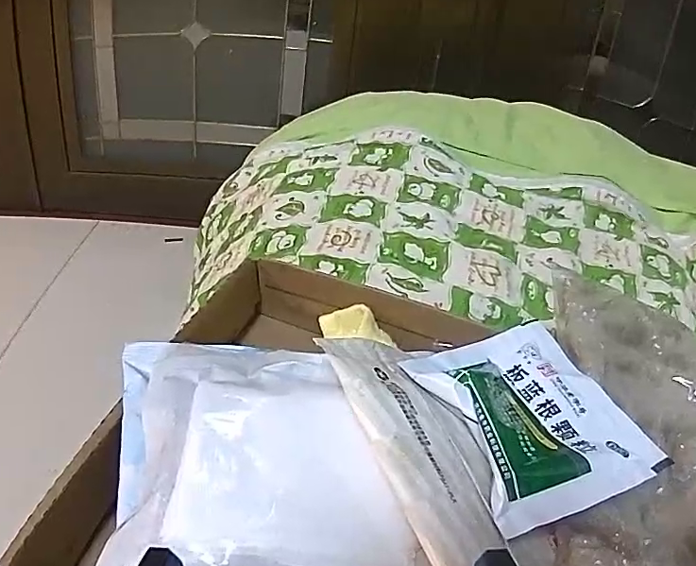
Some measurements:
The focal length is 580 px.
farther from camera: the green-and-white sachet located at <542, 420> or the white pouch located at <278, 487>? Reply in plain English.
Measured from the camera, the farther of the green-and-white sachet located at <542, 420> and the white pouch located at <278, 487> is the green-and-white sachet.

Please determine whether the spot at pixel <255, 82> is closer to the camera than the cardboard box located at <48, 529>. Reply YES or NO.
NO

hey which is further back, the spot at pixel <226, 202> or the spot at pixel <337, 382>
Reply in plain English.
Between the spot at pixel <226, 202> and the spot at pixel <337, 382>, the greater distance from the camera belongs to the spot at pixel <226, 202>.

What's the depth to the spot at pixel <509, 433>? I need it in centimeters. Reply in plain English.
The photo places the spot at pixel <509, 433> at a depth of 17.7 centimeters.

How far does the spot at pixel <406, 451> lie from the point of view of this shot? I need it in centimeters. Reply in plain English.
The range from the camera to the spot at pixel <406, 451> is 17.0 centimeters.

